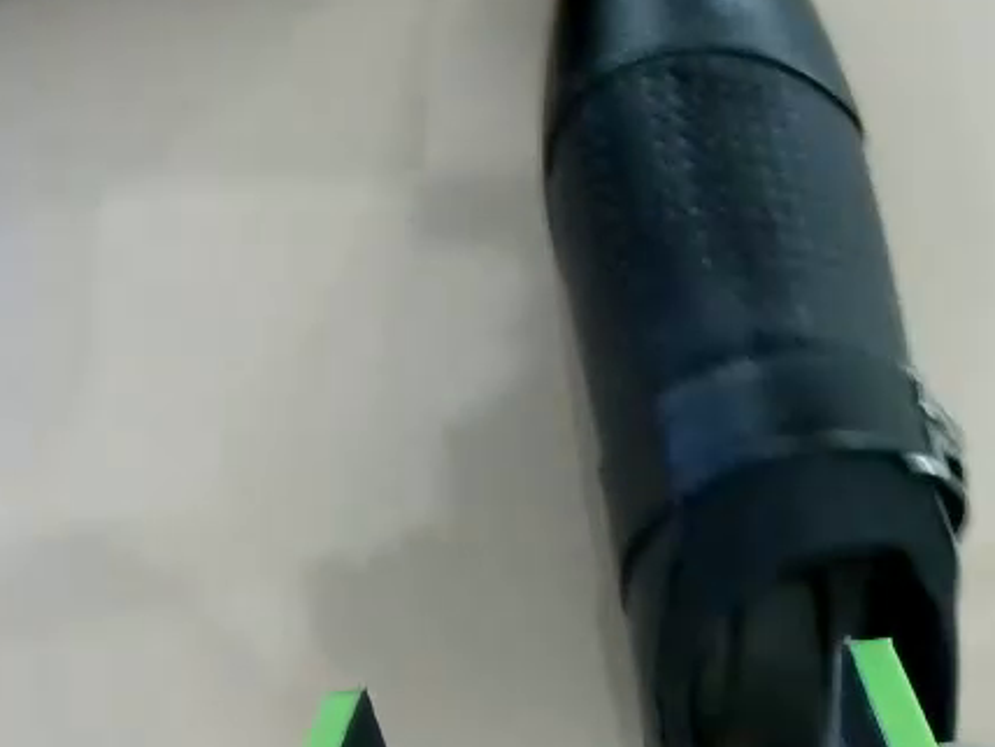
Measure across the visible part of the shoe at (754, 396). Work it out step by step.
True size ~ 6.8 cm
Opposite edges: (595, 426), (913, 367)
Size in the image = sqrt((913 - 595)**2 + (426 - 367)**2) = 323 px
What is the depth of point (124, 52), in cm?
19.6
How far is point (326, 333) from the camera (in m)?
0.217
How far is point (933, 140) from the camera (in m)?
0.229
